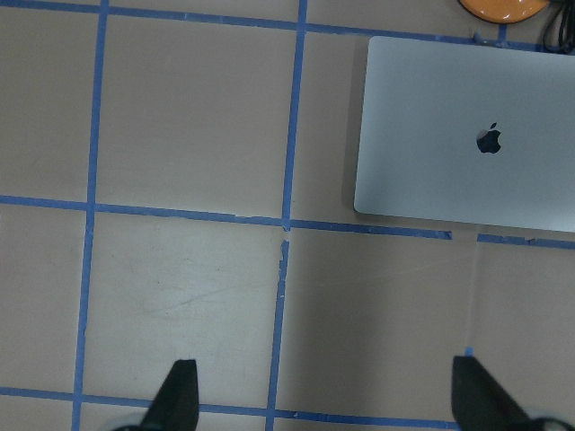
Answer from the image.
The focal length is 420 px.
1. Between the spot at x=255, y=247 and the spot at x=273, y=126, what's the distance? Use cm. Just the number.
15.1
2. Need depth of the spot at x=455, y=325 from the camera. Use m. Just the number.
0.523
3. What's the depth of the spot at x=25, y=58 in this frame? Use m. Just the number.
0.505
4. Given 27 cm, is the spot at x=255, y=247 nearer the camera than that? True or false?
False
